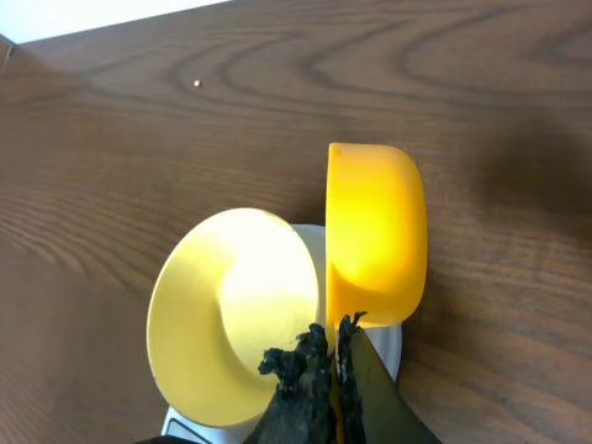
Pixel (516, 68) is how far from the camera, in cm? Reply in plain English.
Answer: The camera is 27.0 centimeters from pixel (516, 68).
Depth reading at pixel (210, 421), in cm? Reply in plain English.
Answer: Depth: 20.6 centimeters.
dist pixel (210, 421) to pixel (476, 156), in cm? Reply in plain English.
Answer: Roughly 22.9 centimeters in a straight line.
